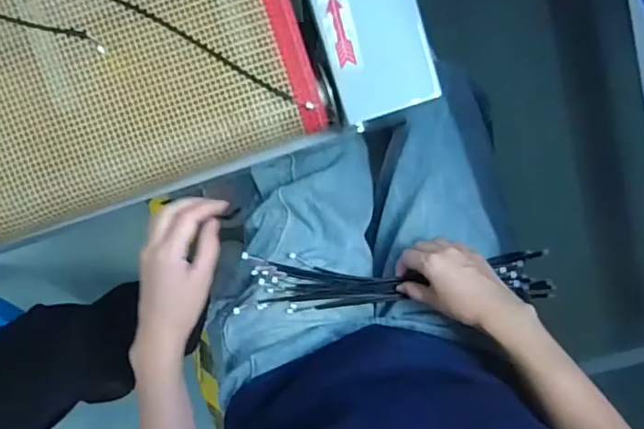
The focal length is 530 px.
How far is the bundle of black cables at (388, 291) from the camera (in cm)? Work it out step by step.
Edge pixels: (249, 287), (549, 281)
Actual span ~ 31.9 cm
Span in the image = sqrt((549 - 249)**2 + (287 - 281)**2) = 300 px
Distance from the camera = focal length * actual span / span in the image = 530 * 31.9 / 300 = 56.4 cm
